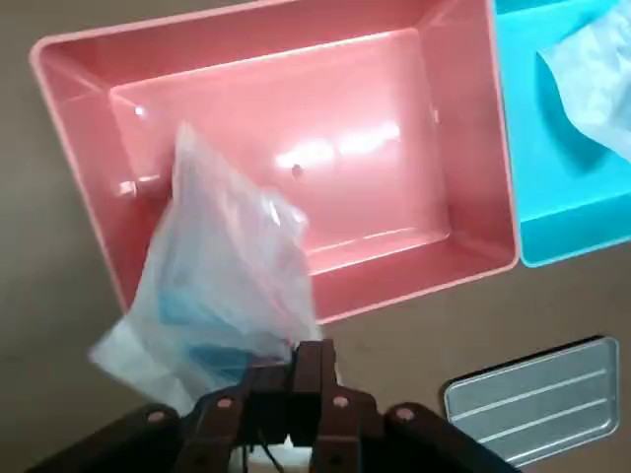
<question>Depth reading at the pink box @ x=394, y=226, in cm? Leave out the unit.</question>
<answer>40.7</answer>
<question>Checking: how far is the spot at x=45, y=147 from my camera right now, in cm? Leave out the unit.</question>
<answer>34.0</answer>
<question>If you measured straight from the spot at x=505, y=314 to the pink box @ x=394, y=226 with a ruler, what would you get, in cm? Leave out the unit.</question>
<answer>18.1</answer>
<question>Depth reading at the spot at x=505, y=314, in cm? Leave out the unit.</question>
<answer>45.2</answer>
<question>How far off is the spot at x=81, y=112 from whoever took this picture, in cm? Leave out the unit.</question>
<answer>28.3</answer>
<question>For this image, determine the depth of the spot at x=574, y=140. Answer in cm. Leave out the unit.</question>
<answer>42.5</answer>
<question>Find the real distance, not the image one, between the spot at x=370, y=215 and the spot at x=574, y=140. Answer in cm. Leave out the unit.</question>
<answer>25.0</answer>
